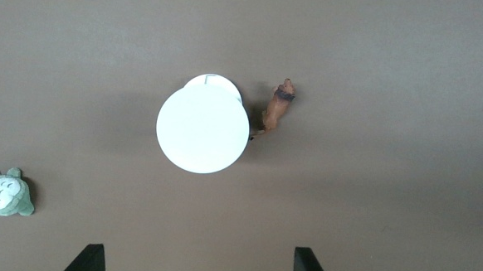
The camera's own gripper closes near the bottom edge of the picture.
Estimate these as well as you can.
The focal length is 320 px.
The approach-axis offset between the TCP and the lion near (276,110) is 16.0 in.
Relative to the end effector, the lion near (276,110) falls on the right.
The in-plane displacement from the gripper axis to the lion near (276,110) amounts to 4.3 in right and 3.4 in up.
